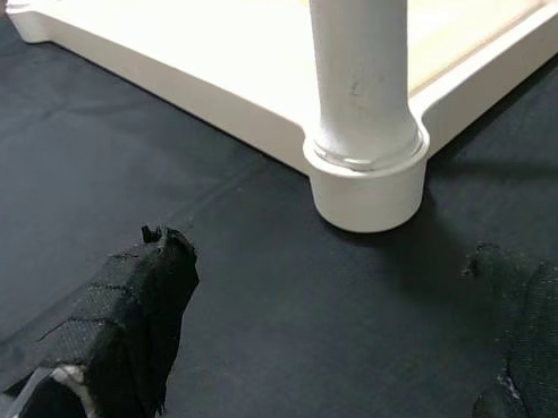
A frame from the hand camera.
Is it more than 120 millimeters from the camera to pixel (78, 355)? No
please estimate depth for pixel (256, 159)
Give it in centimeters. Approximately 25.6 centimeters
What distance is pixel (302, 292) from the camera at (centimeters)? Approximately 18.0 centimeters
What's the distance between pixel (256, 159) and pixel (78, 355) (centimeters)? Approximately 19.8 centimeters
